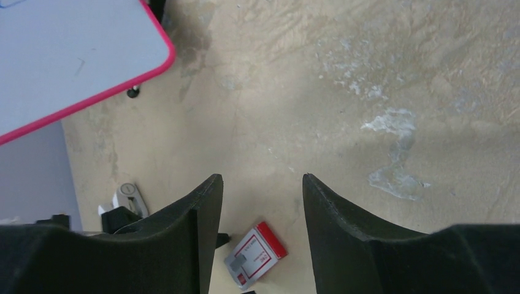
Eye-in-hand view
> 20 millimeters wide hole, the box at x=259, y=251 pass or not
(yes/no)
No
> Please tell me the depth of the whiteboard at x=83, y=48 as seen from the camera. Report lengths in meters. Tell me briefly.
The range from the camera to the whiteboard at x=83, y=48 is 0.256 meters.
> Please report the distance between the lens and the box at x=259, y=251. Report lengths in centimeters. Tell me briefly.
Along the camera's viewing axis, the box at x=259, y=251 is 24.3 centimeters out.
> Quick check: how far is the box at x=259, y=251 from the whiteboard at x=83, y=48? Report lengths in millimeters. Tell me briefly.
The real-world distance between the box at x=259, y=251 and the whiteboard at x=83, y=48 is approximately 257 millimeters.
